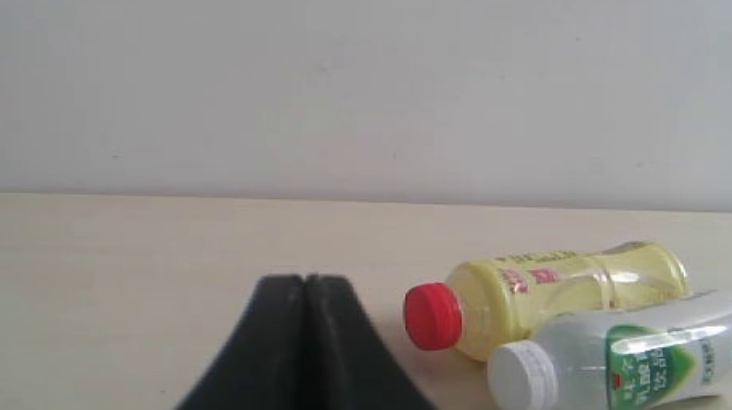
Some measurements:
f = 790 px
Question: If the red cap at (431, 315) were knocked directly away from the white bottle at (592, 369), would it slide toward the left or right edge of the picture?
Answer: left

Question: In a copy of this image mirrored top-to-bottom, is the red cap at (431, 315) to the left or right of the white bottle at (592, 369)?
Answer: left

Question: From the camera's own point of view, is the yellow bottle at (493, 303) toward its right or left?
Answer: right

